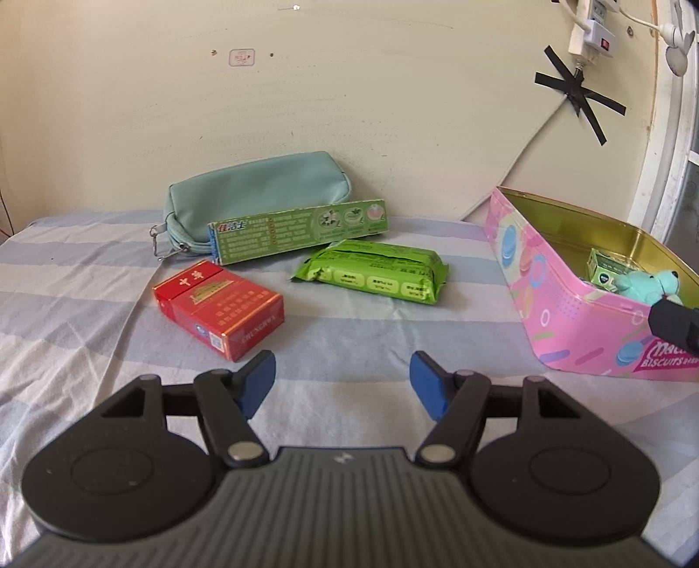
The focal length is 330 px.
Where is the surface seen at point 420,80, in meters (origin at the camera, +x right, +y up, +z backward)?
(0.105, 0.264, -0.361)

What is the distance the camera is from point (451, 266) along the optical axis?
328mm

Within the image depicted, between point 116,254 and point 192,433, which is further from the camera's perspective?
point 116,254

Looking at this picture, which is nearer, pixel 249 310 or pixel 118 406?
pixel 118 406

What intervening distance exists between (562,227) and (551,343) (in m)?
0.323

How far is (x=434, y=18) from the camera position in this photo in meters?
0.311

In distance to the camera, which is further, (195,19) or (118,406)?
(195,19)

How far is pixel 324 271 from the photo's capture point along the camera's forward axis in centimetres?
26.9

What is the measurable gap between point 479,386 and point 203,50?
0.459 m

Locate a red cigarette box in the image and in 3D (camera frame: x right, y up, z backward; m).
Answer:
[219, 308], at (-0.080, -0.018, -0.205)

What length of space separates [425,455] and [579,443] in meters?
0.037

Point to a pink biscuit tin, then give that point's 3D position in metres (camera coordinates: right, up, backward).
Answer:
(564, 315), at (0.154, -0.023, -0.187)

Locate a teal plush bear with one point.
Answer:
(647, 284)

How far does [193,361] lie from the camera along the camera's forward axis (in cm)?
19.3

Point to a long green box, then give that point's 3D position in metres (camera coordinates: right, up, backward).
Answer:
(297, 230), at (-0.042, 0.050, -0.313)

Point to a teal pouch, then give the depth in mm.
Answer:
[258, 192], 352 mm

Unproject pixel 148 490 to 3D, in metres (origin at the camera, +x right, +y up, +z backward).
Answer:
(-0.036, -0.039, -0.044)

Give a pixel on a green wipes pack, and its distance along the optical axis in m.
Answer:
[371,273], 0.257 m

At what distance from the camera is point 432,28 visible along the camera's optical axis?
0.319 m

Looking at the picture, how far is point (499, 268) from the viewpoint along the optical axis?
0.340m

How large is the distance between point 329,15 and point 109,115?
0.339m

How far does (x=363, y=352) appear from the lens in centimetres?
21.4

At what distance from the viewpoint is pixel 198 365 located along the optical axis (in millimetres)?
190
